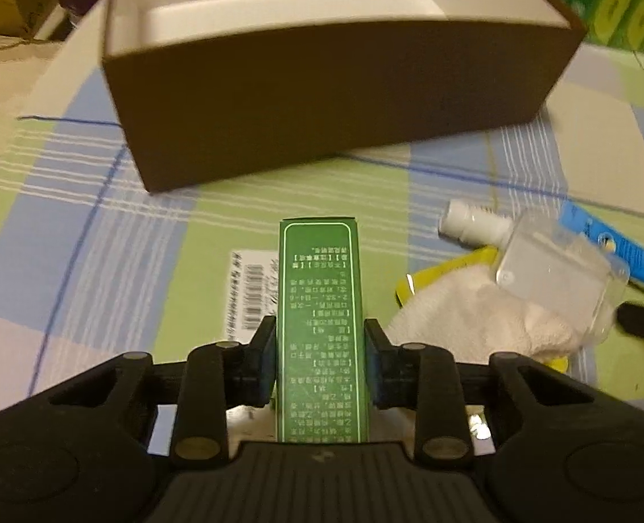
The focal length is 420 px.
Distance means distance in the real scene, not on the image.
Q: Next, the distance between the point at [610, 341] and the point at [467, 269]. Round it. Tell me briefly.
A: It comes to 0.13 meters.
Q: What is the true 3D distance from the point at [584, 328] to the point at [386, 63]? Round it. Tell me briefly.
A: My estimate is 0.19 meters.
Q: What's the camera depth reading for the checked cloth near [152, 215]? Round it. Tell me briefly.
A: It's about 0.26 meters away.
